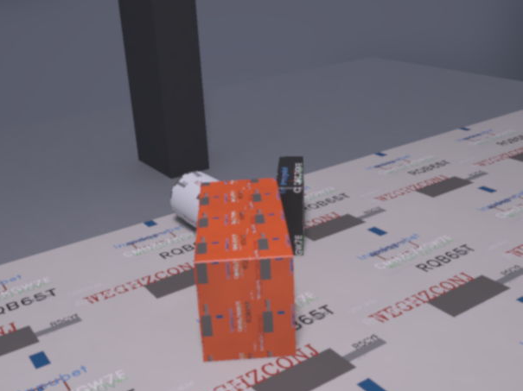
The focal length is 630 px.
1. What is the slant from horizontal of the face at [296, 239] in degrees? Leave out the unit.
90
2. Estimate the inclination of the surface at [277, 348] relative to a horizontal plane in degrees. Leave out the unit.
90
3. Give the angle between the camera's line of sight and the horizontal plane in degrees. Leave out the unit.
22
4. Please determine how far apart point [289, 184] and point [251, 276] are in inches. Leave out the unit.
8.2
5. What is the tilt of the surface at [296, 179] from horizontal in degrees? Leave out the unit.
0
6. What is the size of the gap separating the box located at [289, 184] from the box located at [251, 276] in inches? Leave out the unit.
0.3
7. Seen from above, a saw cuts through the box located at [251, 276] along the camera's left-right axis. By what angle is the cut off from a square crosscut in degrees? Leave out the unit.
2
